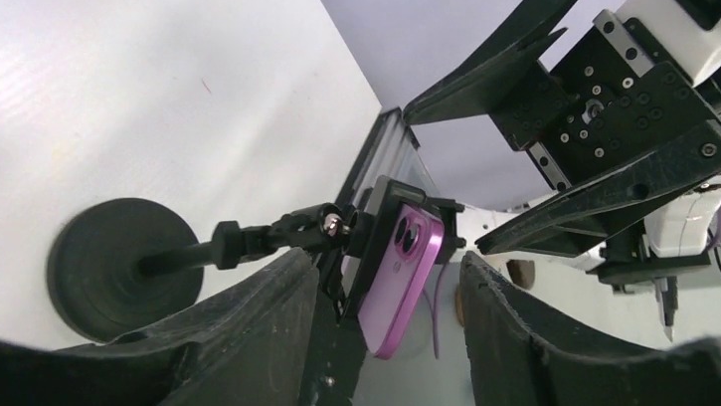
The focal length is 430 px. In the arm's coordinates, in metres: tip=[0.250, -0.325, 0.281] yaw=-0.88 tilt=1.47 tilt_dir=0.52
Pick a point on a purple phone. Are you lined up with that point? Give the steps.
Purple phone: at (392, 298)
Where the gripper would land if lowered straight down: (39, 332)
Offset right in the image ~ 0.051 m
Offset up in the image ~ 0.002 m
Image right, in the arm's axes = (cos(yaw), sin(yaw)) = (cos(-0.88), sin(-0.88)) = (0.637, -0.771)
Image up, in the arm's axes = (-sin(yaw), cos(yaw)) = (0.771, 0.637)
Move = offset right * image right + offset up * image up = 0.051 * (0.637, -0.771) + 0.002 * (0.771, 0.637) = (0.034, -0.038) m
Target = tip + move = (0.250, -0.325) + (0.034, -0.038) = (0.284, -0.363) m
Length of the move = sqrt(0.034**2 + (-0.038)**2) = 0.051 m
Lined up (within 0.02 m)? 0.051 >= 0.02, so no
